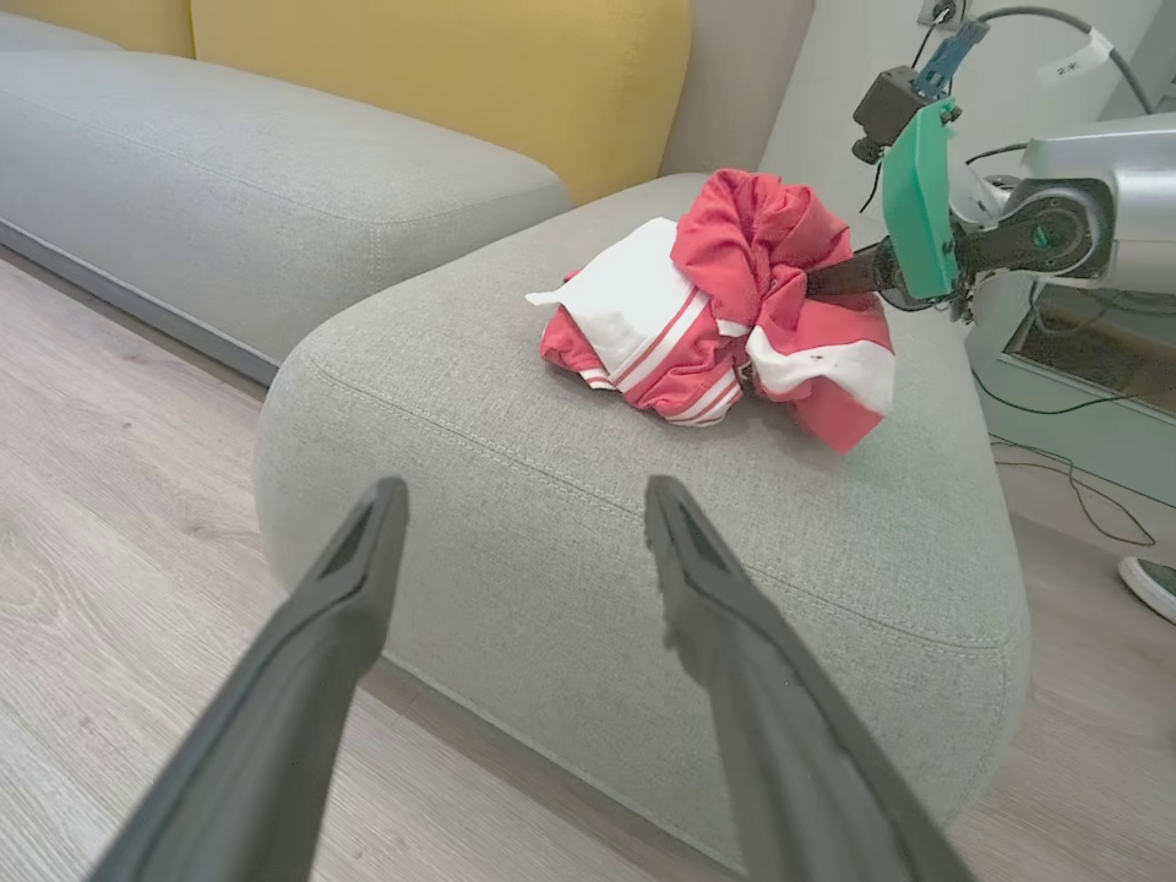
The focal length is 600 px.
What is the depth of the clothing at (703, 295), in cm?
37.7
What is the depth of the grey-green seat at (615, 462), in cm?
40.1
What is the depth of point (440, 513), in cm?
39.2
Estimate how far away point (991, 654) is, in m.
0.324
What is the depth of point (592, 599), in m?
0.358
